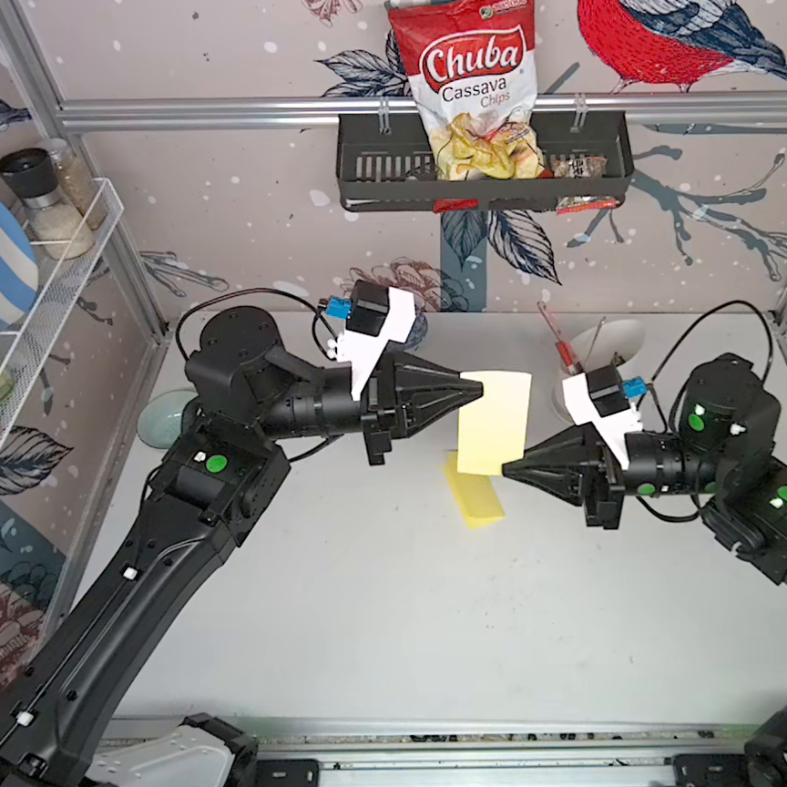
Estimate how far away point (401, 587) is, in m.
0.923
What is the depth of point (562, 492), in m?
0.614
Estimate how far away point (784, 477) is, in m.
0.562
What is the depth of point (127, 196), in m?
1.078
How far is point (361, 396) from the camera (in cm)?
52.5
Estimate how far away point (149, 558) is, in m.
0.460
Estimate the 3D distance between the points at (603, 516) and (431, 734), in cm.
42.2
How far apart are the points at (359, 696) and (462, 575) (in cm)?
20.6
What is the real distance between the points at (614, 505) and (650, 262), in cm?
76.7
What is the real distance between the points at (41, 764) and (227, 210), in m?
0.884
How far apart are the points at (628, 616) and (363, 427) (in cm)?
55.5
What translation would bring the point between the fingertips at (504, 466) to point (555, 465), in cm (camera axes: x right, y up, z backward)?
4.2, 0.5, 3.0
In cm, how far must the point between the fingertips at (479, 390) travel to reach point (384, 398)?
9.1
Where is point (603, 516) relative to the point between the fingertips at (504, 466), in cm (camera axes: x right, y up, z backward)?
8.5, -4.0, 3.1
